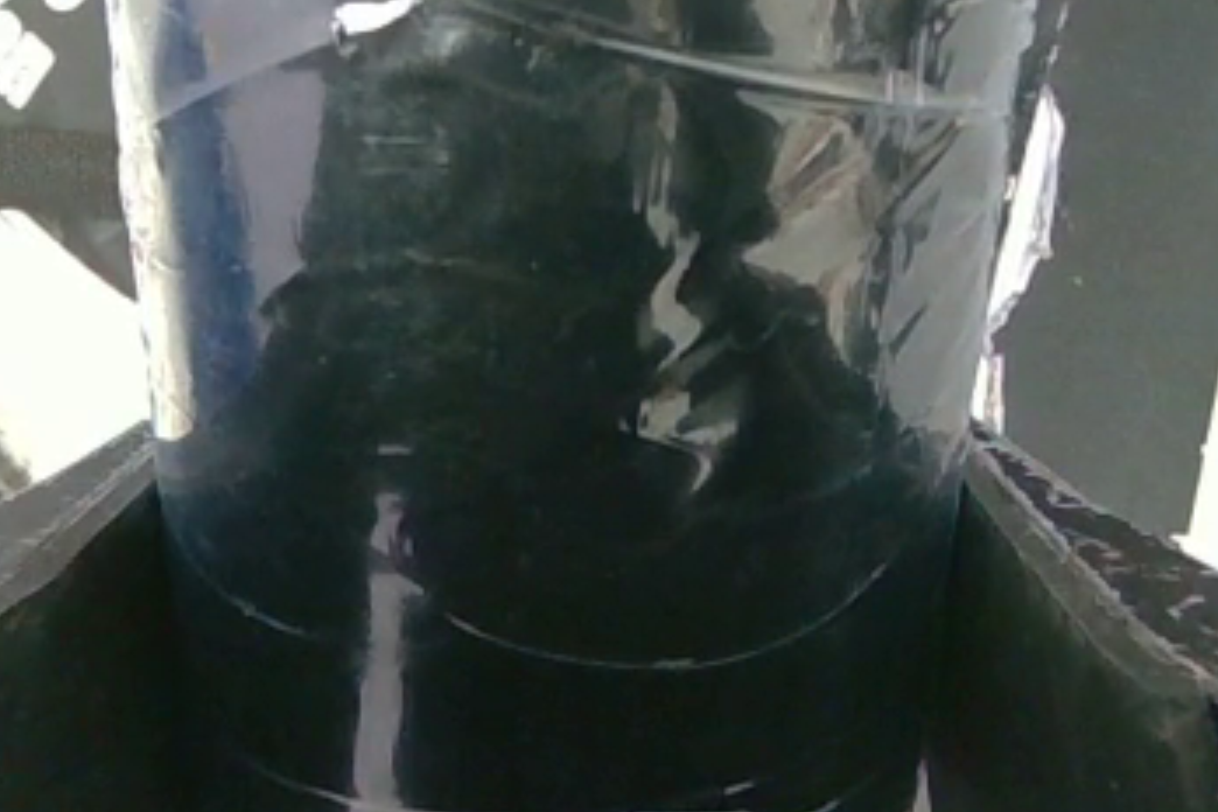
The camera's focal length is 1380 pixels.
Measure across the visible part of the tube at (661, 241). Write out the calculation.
Real size ≈ 6.2 cm
Edge pixels: (134, 241), (992, 241)
Size in pixels = 992 - 134 = 858 px
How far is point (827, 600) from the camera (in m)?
0.10
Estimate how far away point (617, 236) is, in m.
0.08
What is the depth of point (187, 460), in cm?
9.8
